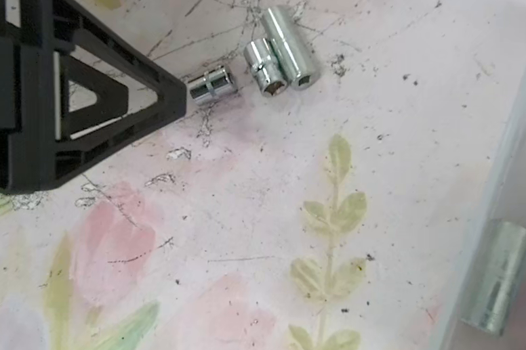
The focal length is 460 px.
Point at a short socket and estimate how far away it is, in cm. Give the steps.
Position in the image: (257, 52)
Opposite edges: (254, 41), (275, 95)
Apparent size = √((275 − 254)² + (95 − 41)²) = 58 px
Physical size ≈ 3.2 cm
Distance = focal length × physical size ÷ apparent size = 460 × 3.2 ÷ 58 = 25.4 cm
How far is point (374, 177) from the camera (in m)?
0.249
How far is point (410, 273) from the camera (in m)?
0.234
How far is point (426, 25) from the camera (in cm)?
25.7
